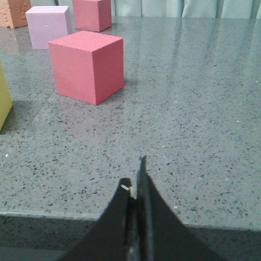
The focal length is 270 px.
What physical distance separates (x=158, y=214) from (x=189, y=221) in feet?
0.331

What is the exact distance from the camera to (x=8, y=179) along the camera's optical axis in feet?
0.670

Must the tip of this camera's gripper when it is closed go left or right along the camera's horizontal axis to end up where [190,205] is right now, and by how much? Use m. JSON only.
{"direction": "right", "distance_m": 0.038}

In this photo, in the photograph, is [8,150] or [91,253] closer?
[91,253]

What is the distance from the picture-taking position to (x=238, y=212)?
18.0cm

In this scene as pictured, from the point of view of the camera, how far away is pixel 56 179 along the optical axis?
0.669 ft

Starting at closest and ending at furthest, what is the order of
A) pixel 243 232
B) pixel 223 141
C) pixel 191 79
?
pixel 243 232 < pixel 223 141 < pixel 191 79

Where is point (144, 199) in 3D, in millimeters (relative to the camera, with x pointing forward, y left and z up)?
(92, -5, -23)

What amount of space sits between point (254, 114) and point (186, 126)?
79 millimetres

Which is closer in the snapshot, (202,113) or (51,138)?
(51,138)

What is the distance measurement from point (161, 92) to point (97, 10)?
307 millimetres

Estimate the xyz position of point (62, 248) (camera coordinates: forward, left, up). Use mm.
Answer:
(191, 47, -83)

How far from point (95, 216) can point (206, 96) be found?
0.207m

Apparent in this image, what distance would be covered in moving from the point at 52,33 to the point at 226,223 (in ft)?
1.327

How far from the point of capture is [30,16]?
0.432 metres

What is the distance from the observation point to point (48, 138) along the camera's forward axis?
0.817 ft

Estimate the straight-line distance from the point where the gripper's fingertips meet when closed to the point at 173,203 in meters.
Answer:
0.077

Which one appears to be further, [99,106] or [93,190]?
[99,106]

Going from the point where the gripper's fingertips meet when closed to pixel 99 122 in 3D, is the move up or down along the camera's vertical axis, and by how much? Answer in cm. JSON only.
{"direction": "up", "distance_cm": 3.7}

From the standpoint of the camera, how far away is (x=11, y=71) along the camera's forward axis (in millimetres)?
379

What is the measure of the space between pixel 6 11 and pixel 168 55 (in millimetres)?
365

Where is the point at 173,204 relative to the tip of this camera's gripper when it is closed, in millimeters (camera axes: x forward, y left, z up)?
(68, -26, -21)

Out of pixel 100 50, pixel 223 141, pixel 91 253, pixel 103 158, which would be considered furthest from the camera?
pixel 100 50

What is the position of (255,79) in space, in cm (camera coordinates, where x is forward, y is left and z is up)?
(36.5, -17.0, 7.0)

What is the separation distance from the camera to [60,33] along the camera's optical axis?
1.481 ft

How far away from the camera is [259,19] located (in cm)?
68.3

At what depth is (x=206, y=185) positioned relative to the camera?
0.657 ft
